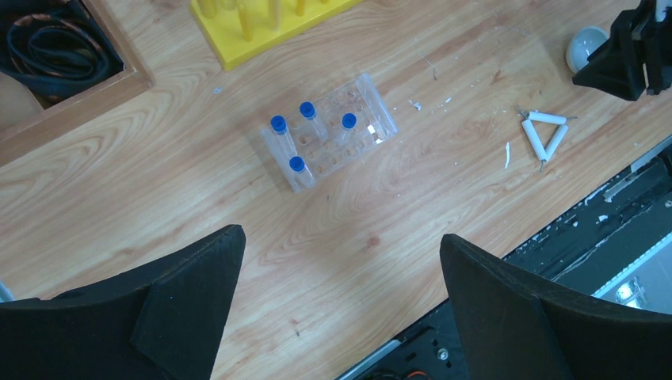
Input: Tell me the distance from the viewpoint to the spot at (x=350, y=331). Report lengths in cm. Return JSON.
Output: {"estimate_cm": 41.0}
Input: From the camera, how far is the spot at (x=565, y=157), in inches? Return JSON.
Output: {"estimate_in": 17.9}
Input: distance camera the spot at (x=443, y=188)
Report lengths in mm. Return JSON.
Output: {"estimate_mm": 426}
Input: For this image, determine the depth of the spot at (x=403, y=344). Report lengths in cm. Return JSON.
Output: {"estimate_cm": 42.0}
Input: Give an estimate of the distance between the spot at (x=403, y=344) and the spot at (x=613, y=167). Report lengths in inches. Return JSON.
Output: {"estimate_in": 14.9}
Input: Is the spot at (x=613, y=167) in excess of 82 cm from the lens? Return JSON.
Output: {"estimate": false}
